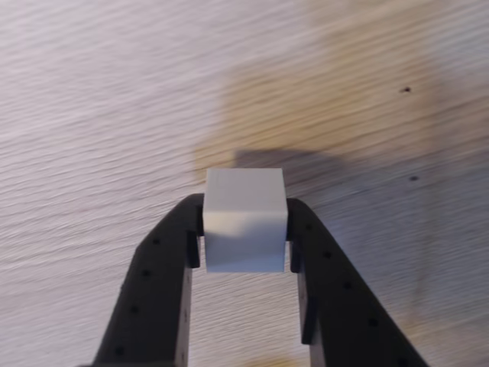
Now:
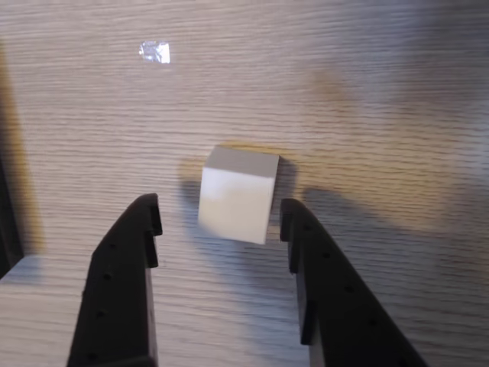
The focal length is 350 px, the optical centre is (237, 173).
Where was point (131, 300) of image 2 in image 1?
on the gripper
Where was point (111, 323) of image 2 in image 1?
on the gripper
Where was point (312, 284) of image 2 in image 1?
on the gripper
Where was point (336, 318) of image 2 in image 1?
on the gripper
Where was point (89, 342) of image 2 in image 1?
on the gripper
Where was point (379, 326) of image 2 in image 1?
on the gripper
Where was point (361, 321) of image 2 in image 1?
on the gripper
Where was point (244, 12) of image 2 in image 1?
out of view
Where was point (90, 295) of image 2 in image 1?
on the gripper
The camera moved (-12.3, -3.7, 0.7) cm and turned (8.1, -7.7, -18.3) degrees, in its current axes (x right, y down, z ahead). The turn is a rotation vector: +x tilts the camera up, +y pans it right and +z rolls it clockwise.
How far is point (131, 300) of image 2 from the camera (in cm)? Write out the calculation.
In image 1: it moves with the camera, so can't triangulate
Depth by eye ≈ 7.4 cm
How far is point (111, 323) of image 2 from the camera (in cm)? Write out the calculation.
In image 1: it moves with the camera, so can't triangulate
Depth by eye ≈ 6.8 cm
